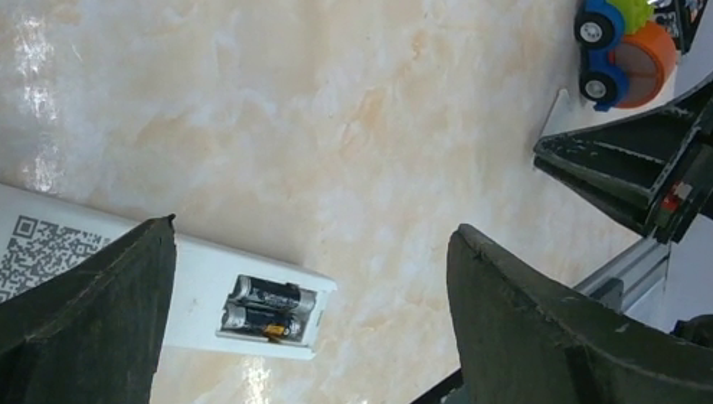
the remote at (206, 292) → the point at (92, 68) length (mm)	82
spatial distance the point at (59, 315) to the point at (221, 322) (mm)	134
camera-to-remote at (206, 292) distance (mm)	210
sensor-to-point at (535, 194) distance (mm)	464
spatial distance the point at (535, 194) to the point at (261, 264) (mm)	288
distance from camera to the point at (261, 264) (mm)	229
